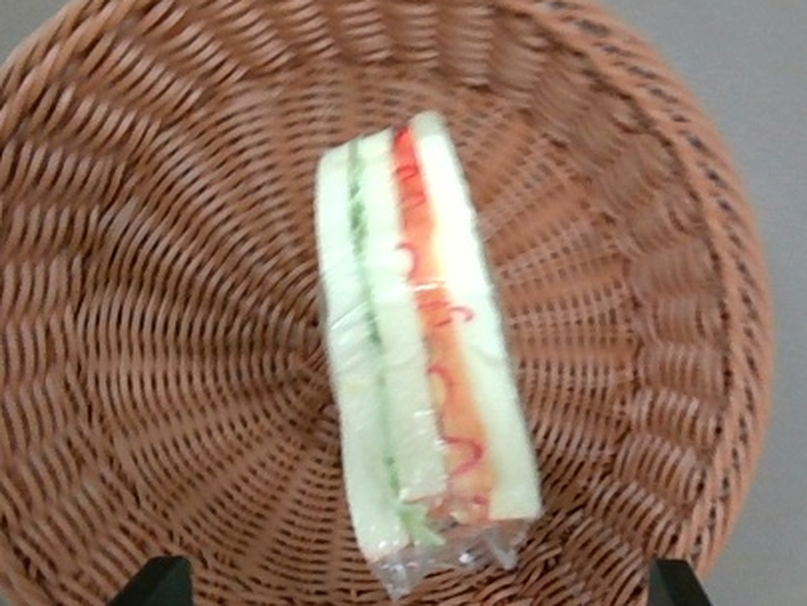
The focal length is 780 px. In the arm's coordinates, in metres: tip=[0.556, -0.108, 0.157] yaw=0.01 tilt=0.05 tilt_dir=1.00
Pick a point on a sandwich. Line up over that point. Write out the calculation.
Sandwich: pixel (421, 361)
Where the gripper would land: (430, 521)
Error right in the picture ≈ -0.003 m
Error up in the picture ≈ 0.036 m
Picture right, in the arm's axes = (cos(yaw), sin(yaw)) = (cos(0.01), sin(0.01)) = (1.000, 0.010)
Picture up, in the arm's axes = (-sin(yaw), cos(yaw)) = (-0.010, 1.000)
Move = error right * picture right + error up * picture up = -0.003 * (1.000, 0.010) + 0.036 * (-0.010, 1.000) = (-0.003, 0.036) m
Target = tip + move = (0.556, -0.108) + (-0.003, 0.036) = (0.553, -0.072) m
Length of the move = sqrt((-0.003)^2 + 0.036^2) = 0.036 m
Lined up before the move (within 0.02 m)? 0.036 >= 0.02, so no
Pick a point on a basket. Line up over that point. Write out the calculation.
Basket: pixel (82, 435)
Where the gripper would land: (430, 521)
Error right in the picture ≈ -0.141 m
Error up in the picture ≈ -0.007 m (measured in the arm's xy plane; from this camera angle, the point appears above the landing spot)
Picture right, in the arm's axes = (cos(yaw), sin(yaw)) = (cos(0.01), sin(0.01)) = (1.000, 0.010)
Picture up, in the arm's axes = (-sin(yaw), cos(yaw)) = (-0.010, 1.000)
Move = error right * picture right + error up * picture up = -0.141 * (1.000, 0.010) + (-0.007) * (-0.010, 1.000) = (-0.141, -0.008) m
Target = tip + move = (0.556, -0.108) + (-0.141, -0.008) = (0.415, -0.116) m
Length of the move = sqrt((-0.141)^2 + (-0.008)^2) = 0.141 m
Lined up before the move (within 0.02 m)? 0.141 >= 0.02, so no
